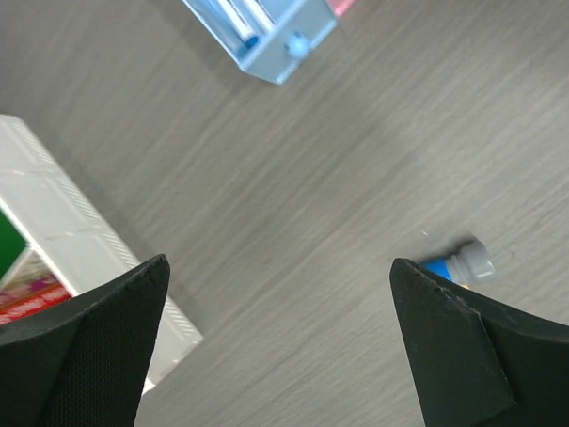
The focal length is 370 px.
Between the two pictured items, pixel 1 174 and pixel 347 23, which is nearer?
pixel 347 23

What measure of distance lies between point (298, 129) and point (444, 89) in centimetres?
12.5

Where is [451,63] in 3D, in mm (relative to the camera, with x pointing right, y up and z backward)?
(133, 119, -290)

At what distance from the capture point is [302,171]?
0.338 m

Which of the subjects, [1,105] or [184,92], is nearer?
[184,92]

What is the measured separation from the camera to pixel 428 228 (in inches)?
12.37

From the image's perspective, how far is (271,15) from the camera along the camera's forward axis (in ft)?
1.044

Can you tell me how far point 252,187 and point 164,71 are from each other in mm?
144

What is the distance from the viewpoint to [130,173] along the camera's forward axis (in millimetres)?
390

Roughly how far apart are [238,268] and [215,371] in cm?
12.3

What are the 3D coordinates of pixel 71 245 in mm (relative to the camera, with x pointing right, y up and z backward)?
(-202, -30, -352)

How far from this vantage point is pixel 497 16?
27.6cm

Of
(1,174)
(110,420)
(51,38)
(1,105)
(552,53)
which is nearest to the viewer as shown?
(110,420)

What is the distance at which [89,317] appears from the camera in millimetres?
88

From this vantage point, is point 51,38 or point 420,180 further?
point 51,38

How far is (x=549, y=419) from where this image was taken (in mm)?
65

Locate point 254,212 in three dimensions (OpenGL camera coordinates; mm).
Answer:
(-29, 1, -357)

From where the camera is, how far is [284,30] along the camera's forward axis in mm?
257

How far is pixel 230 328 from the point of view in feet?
1.264

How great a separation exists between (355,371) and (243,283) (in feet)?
0.456

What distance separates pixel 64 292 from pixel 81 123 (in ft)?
0.584

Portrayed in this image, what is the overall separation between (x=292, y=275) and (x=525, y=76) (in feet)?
0.833

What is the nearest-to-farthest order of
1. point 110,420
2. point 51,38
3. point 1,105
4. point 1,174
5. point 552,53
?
1. point 110,420
2. point 552,53
3. point 1,174
4. point 51,38
5. point 1,105
